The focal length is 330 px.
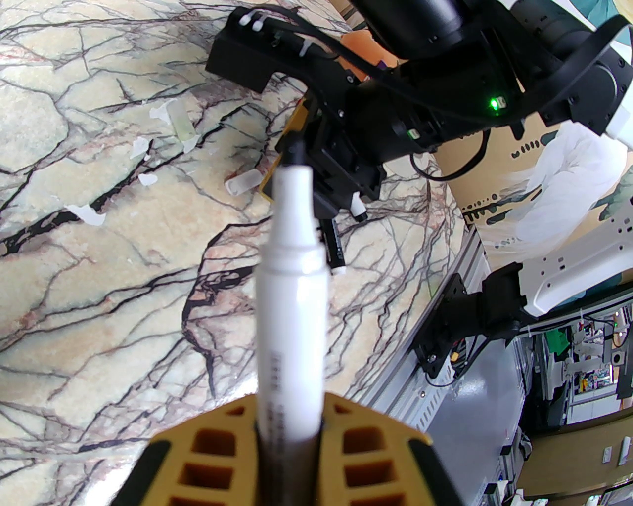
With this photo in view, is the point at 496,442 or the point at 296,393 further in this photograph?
the point at 496,442

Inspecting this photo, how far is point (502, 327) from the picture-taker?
1.109ft

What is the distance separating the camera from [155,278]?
0.220 metres

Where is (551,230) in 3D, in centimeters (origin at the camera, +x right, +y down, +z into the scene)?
(57.0, -2.7, 53.0)

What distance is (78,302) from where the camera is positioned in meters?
0.181

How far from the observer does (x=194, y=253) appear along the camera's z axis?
0.805 feet

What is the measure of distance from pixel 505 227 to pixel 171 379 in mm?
702

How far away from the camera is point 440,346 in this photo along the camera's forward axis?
397 mm

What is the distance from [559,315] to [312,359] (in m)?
0.819

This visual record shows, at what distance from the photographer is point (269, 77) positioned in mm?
177

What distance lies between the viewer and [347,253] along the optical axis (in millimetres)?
350

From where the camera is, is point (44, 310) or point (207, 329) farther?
point (207, 329)

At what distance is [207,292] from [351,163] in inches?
5.46

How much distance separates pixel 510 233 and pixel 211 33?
0.686 metres

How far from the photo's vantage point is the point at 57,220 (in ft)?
0.604

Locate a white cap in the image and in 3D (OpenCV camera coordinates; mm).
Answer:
[243, 182], at (-40, -55, 294)

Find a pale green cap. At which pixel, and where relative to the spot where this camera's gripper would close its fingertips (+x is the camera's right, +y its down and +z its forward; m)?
(179,124), offset (-0.089, -0.149, 0.172)

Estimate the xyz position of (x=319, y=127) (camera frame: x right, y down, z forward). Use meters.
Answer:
(0.019, -0.072, 0.195)

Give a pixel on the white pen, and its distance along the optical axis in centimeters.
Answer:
(291,275), 5.8 centimeters

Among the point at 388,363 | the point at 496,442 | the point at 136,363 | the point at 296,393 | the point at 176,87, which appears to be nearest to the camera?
the point at 296,393
